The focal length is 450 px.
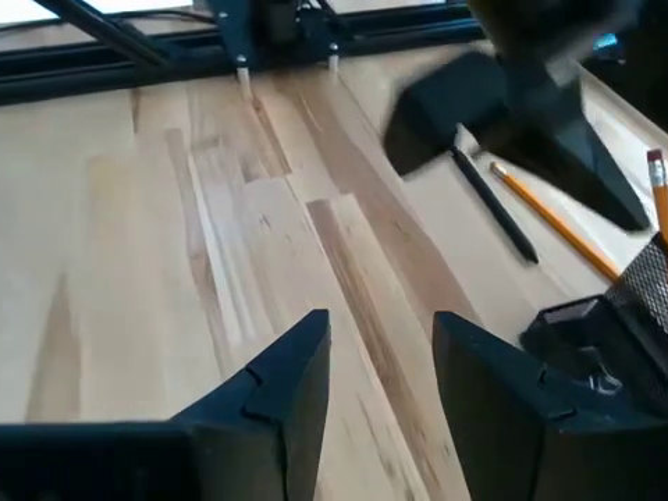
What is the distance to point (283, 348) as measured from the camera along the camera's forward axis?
0.083 m

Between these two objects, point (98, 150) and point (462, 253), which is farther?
point (98, 150)

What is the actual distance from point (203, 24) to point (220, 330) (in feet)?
1.411

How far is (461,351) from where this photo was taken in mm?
85

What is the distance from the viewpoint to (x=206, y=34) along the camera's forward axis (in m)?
0.527

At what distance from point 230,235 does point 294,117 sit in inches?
6.52

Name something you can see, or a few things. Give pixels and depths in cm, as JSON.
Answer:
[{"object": "black pen", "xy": [491, 206], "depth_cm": 39.3}]

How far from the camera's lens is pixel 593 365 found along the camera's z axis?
30.1 centimetres

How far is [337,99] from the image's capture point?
488mm

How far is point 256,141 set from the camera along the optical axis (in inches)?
17.29

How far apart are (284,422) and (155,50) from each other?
51.1cm

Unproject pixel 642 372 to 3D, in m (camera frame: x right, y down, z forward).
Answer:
(0.198, 0.078, 0.282)

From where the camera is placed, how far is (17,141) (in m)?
0.427

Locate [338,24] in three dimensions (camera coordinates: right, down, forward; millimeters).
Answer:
(7, -273, 544)

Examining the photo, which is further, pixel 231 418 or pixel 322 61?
pixel 322 61

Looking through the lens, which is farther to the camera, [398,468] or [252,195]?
[252,195]

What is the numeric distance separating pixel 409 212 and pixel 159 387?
0.235 metres

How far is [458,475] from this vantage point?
258mm
